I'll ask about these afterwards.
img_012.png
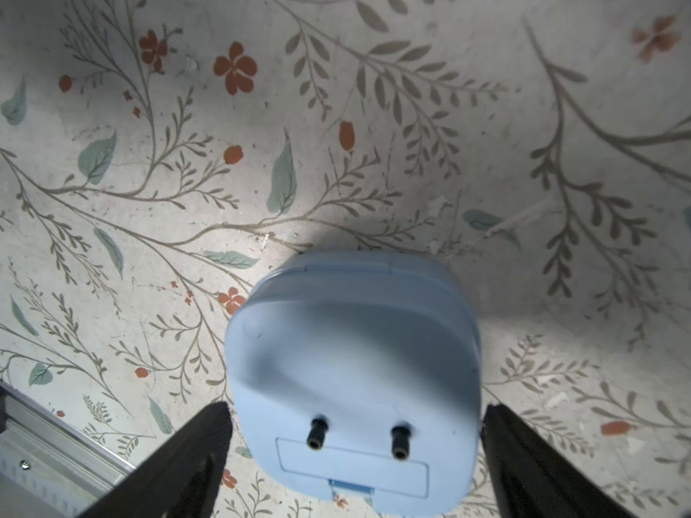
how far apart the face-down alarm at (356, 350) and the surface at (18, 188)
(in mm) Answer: Roughly 203 millimetres.
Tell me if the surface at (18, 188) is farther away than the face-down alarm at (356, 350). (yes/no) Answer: Yes.
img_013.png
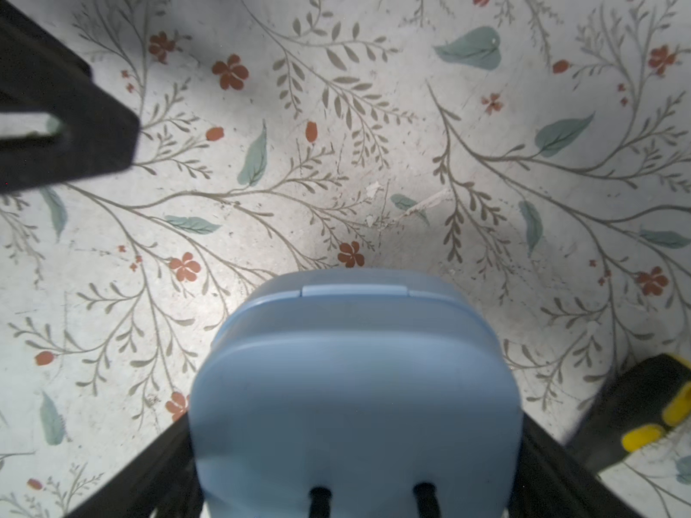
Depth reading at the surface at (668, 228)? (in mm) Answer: Roughly 150 millimetres.
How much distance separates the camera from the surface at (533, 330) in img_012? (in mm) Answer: Roughly 116 millimetres.
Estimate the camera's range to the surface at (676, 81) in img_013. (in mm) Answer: Roughly 141 millimetres.
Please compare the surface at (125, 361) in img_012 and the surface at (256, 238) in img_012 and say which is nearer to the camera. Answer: The surface at (256, 238) in img_012.
